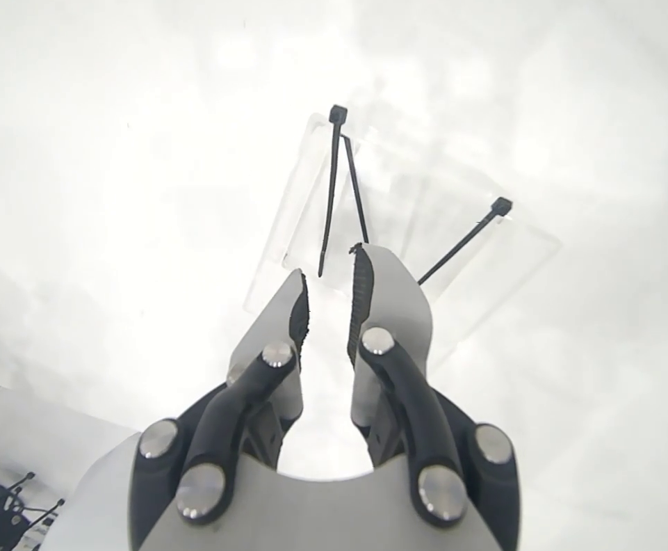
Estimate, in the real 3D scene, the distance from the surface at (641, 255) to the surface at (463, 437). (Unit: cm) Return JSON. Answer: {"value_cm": 13.5}
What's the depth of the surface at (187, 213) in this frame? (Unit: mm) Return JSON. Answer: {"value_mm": 175}
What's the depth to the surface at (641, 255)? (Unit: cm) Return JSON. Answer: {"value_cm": 13.6}
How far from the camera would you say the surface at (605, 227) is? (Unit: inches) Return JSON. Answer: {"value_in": 5.2}
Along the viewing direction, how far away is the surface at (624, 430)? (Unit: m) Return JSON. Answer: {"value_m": 0.185}
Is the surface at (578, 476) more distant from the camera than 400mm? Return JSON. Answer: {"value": false}
